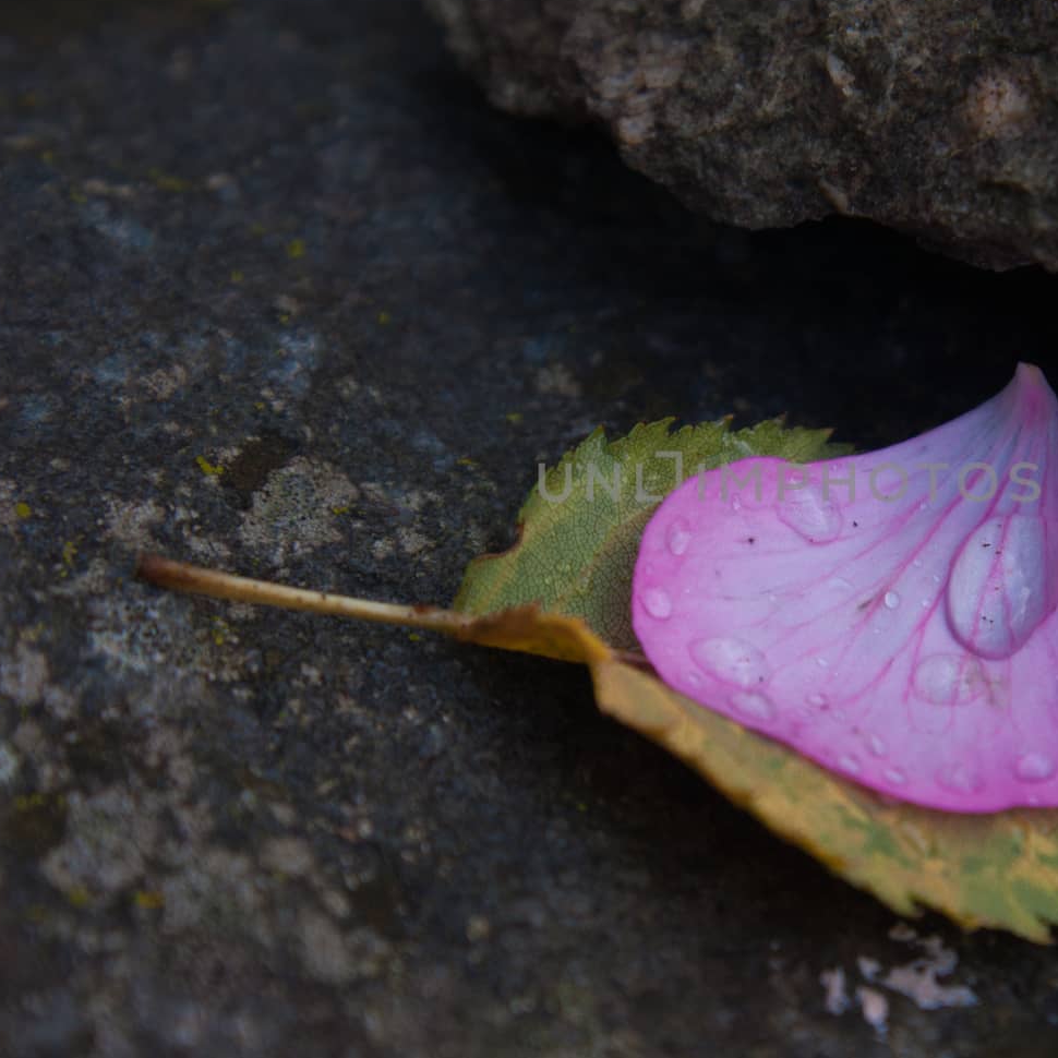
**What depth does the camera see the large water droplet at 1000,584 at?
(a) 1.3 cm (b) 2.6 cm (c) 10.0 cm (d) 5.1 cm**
(c) 10.0 cm

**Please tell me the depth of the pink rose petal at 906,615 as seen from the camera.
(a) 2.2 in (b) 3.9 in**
(b) 3.9 in

